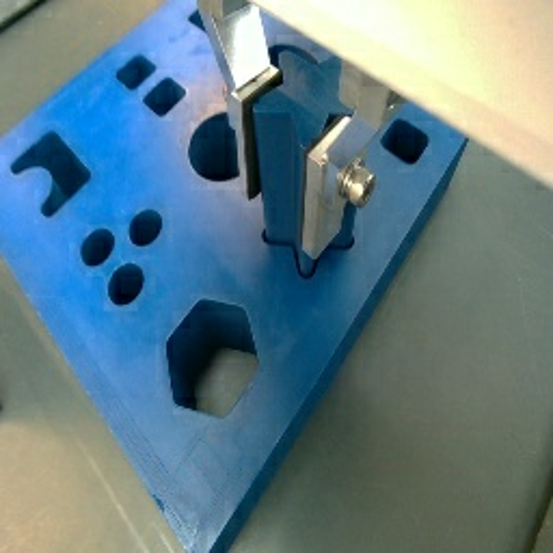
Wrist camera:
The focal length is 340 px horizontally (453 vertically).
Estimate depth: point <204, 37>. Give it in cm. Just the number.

24.5

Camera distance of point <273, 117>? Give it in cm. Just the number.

12.7

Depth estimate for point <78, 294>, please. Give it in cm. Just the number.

17.1

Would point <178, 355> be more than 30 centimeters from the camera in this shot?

No.

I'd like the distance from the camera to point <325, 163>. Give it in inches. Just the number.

4.5

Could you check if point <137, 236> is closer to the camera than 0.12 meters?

No.

